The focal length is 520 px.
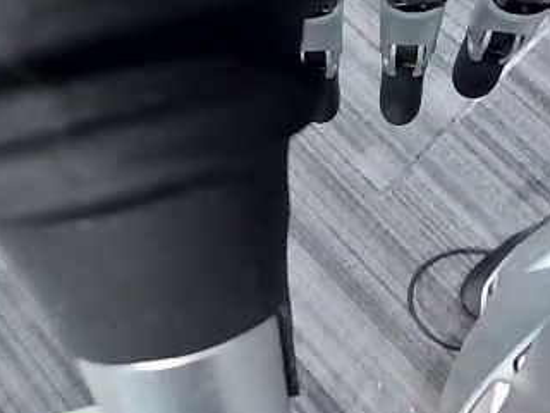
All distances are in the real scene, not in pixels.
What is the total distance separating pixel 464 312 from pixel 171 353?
0.544m

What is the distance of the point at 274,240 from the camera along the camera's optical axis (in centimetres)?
6.5

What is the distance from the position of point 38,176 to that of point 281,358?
0.037 metres

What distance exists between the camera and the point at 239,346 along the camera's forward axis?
0.208ft

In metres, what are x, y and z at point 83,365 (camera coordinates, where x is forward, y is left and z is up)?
(0.067, 0.024, -0.020)

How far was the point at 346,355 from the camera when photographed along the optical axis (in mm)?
590

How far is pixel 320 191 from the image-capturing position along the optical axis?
24.62 inches

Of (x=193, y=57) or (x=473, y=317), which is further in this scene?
(x=473, y=317)

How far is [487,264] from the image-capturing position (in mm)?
540

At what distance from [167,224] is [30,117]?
1.6cm

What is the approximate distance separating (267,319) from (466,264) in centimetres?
53.6

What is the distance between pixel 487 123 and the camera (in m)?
0.567

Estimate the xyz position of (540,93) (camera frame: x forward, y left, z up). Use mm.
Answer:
(550, -287, 122)

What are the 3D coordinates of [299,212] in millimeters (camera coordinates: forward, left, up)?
(631, -31, -8)

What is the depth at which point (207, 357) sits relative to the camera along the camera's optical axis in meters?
0.062

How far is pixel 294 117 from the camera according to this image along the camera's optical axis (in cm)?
6.1

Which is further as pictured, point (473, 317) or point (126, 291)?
point (473, 317)

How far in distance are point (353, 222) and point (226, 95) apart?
22.13 inches

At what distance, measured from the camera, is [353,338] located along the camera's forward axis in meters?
0.590

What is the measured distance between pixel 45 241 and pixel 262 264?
2.3 centimetres

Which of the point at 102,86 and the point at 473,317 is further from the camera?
the point at 473,317
